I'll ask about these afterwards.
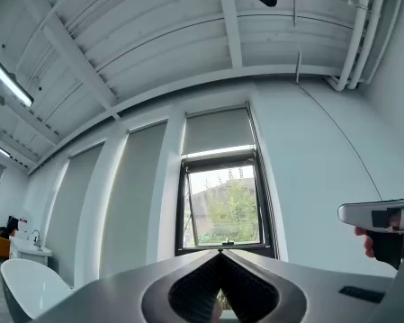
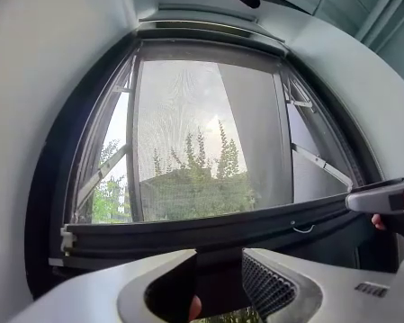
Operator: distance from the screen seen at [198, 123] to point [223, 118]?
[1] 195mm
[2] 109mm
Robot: [2]
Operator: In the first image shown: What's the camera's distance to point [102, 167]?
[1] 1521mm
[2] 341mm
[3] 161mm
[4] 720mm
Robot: [1]
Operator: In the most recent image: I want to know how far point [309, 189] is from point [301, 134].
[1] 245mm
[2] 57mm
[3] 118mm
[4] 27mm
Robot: [1]
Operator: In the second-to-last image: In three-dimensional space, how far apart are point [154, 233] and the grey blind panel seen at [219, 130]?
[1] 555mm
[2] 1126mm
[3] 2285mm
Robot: [2]
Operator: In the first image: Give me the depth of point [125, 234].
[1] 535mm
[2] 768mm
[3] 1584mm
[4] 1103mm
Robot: [4]
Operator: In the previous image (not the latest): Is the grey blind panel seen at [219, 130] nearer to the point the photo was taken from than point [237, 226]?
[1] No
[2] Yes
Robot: [1]
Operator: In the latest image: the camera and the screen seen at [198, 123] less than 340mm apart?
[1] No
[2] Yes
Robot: [1]
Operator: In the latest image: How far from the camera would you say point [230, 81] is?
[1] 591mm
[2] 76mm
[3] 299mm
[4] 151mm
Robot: [1]
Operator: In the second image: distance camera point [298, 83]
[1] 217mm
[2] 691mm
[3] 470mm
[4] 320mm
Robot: [3]
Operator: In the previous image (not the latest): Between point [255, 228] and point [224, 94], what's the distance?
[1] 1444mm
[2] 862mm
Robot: [1]
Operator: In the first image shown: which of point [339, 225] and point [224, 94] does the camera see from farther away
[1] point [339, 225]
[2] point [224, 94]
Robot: [2]
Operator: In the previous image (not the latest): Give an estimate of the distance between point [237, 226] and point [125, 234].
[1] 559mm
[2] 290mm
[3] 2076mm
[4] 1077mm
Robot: [4]
